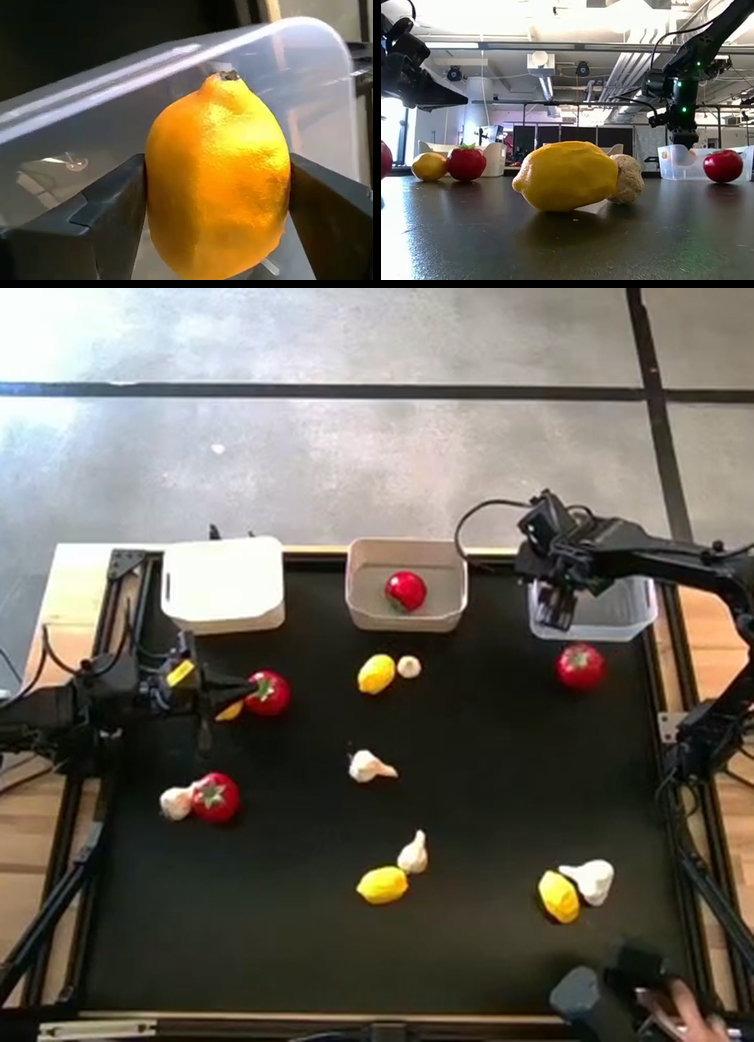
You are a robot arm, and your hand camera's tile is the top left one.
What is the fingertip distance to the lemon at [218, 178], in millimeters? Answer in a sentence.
The lemon at [218, 178] sits 25 millimeters from the gripper's fingertips.
